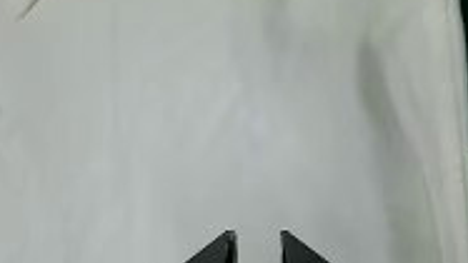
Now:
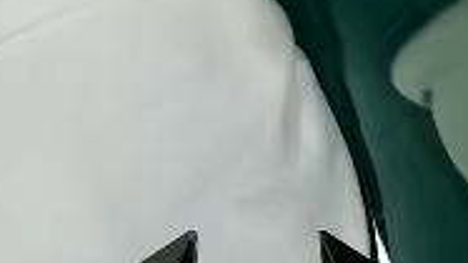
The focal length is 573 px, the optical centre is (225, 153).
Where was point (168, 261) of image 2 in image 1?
on the gripper
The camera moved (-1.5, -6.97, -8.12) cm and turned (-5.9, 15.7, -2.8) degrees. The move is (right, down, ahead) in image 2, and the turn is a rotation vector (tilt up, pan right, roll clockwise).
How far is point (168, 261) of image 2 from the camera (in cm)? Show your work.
Match in image 1: it moves with the camera, so can't triangulate
Estimated depth: about 16.8 cm
